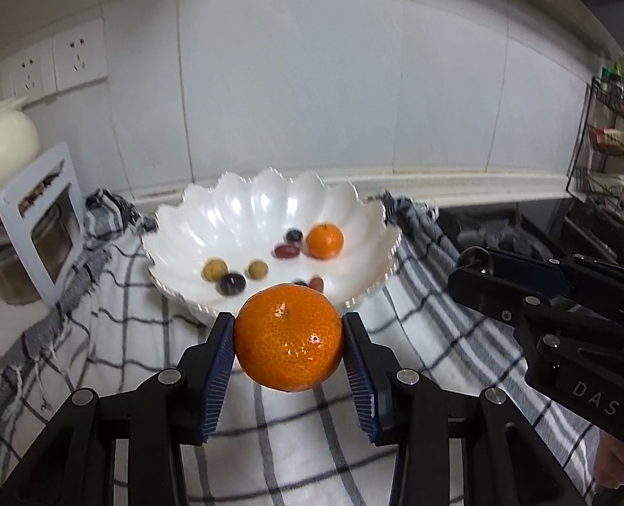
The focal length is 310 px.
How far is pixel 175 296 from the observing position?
24.2cm

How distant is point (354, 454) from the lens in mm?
199

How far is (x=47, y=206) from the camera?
0.856 ft

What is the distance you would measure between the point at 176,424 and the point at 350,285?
0.935 ft

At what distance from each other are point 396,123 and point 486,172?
0.278 meters

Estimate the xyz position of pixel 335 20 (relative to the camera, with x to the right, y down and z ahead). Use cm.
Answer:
(4.1, -32.9, 33.8)

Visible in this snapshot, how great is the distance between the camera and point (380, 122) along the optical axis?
0.457m

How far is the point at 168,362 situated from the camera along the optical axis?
251mm

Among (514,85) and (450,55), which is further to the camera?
(514,85)

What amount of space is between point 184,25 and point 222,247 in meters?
0.309

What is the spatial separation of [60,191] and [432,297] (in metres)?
0.485

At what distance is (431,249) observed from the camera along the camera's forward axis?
0.367m

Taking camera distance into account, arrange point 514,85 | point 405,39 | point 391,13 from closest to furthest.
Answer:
point 391,13 → point 405,39 → point 514,85

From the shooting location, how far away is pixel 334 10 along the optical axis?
1.077 ft

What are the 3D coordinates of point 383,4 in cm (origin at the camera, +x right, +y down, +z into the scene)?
(11.7, -36.8, 33.2)

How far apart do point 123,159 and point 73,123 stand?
10.3 centimetres

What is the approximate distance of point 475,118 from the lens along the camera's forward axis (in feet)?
1.620

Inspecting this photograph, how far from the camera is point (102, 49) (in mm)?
265

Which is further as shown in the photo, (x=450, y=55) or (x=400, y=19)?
(x=450, y=55)

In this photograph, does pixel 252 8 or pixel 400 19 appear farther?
pixel 400 19

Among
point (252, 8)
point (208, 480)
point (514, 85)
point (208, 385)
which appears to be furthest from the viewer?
point (514, 85)

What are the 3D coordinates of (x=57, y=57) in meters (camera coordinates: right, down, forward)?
(-0.348, -0.273, 0.239)

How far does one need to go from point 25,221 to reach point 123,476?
10.67 inches
